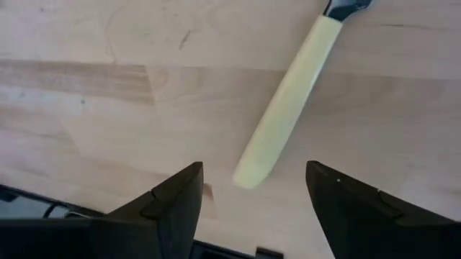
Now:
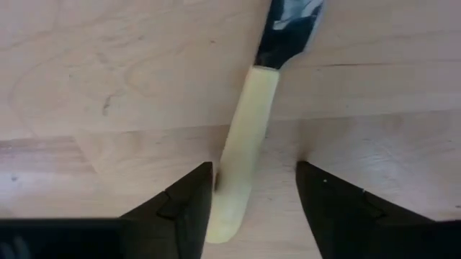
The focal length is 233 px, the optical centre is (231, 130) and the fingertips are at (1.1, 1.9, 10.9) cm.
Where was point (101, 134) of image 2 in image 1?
[172, 66]
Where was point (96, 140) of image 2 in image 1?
[165, 72]
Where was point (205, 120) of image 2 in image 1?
[265, 64]
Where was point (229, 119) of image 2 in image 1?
[287, 66]
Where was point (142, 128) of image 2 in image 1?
[209, 64]
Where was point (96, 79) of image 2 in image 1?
[182, 11]
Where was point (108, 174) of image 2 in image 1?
[165, 107]
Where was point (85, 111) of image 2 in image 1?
[164, 43]
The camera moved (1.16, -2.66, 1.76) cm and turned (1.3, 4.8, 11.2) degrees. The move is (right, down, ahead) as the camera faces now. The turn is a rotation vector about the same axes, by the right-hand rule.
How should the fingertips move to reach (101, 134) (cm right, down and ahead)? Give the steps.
Match in image 1: (172, 66)
Lens distortion: small
Without the rotation = (172, 66) rotated by (-1.3, -4.8, -11.2) degrees = (140, 85)
Shift in y = 85 - 134 = -49 px
Pixels from centre = 85 - 130 = -45 px
Depth = (focal length * move down - pixels from centre * move ahead) / shift = (233 * (-2.66) - (-45) * 1.76) / (-49) = (-619.78 - (-79.2)) / (-49) = -540.58 / (-49) = 11.0 cm
Right of the camera = (x - centre x) * depth / focal length = (101 - 231) * 11.0 / 233 = -6.1 cm
Down from the camera = (y - centre y) * depth / focal length = (134 - 130) * 11.0 / 233 = 0.2 cm
Offset = (right, down, depth) - fingertips = (-6.1, 0.2, 11.0) - (1.1, 1.9, 10.9) = (-7.2, -1.7, 0.1) cm
Would the fingertips close on that exact spot? no
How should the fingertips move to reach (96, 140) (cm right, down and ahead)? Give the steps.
Match in image 1: (165, 72)
Lens distortion: small
Without the rotation = (165, 72) rotated by (-1.3, -4.8, -11.2) degrees = (134, 92)
Shift in y = 92 - 140 = -48 px
Pixels from centre = 92 - 130 = -38 px
Depth = (focal length * move down - pixels from centre * move ahead) / shift = (233 * (-2.66) - (-38) * 1.76) / (-48) = (-619.78 - (-66.88)) / (-48) = -552.9 / (-48) = 11.5 cm
Right of the camera = (x - centre x) * depth / focal length = (96 - 231) * 11.5 / 233 = -6.7 cm
Down from the camera = (y - centre y) * depth / focal length = (140 - 130) * 11.5 / 233 = 0.5 cm
Offset = (right, down, depth) - fingertips = (-6.7, 0.5, 11.5) - (1.1, 1.9, 10.9) = (-7.8, -1.4, 0.6) cm
Would the fingertips close on that exact spot? no
